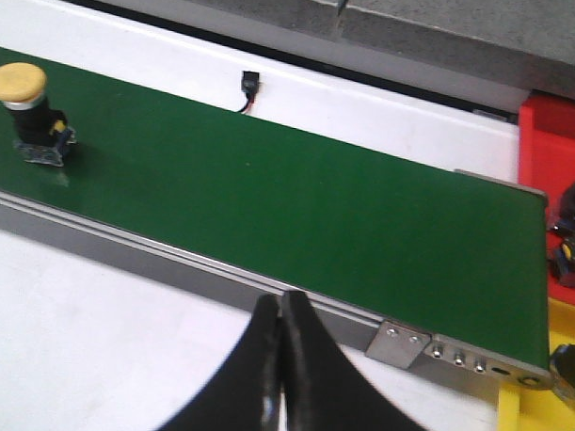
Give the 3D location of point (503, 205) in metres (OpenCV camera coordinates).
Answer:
(0.174, -0.008, 0.378)

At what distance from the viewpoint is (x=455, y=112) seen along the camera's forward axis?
53.8 centimetres

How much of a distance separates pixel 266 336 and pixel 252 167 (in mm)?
301

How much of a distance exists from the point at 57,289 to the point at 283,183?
207 millimetres

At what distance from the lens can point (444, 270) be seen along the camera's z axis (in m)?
0.341

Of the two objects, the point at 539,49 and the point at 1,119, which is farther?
the point at 539,49

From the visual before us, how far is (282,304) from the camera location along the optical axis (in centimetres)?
10.6

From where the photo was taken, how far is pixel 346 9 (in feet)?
1.597

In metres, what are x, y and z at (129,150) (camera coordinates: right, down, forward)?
(-0.132, -0.054, 0.383)

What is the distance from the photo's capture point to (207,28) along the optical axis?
0.584 meters

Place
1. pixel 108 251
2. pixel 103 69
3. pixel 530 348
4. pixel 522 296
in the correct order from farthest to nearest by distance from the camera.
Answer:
1. pixel 103 69
2. pixel 108 251
3. pixel 522 296
4. pixel 530 348

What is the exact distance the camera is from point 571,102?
493 mm

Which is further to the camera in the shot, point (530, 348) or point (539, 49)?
point (539, 49)

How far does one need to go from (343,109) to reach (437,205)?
20.0 cm

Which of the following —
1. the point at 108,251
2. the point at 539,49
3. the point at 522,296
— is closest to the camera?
the point at 522,296

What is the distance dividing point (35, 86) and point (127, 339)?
19.8 cm

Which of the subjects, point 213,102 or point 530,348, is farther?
point 213,102

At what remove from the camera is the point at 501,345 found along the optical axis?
312 mm

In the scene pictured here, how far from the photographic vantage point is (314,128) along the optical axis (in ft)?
1.674

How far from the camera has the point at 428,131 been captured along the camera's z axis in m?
0.518

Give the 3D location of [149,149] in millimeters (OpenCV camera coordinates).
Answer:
(-116, -56, 385)

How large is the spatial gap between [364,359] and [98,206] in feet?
0.779

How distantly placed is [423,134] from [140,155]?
0.305 m
